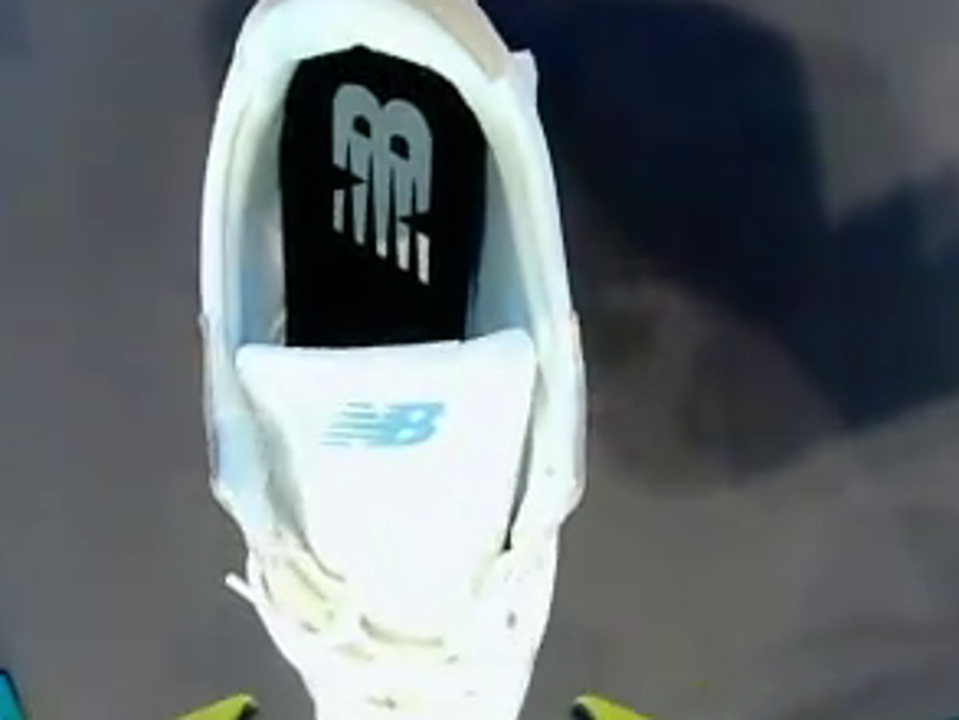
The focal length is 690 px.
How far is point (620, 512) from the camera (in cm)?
27.1
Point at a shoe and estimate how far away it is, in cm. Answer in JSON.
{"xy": [384, 286], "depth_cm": 20.5}
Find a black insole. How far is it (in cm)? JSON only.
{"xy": [384, 155], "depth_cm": 18.9}
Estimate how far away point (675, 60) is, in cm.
20.9
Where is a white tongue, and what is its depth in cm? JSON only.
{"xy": [400, 443], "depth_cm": 15.6}
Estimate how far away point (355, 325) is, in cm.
21.1
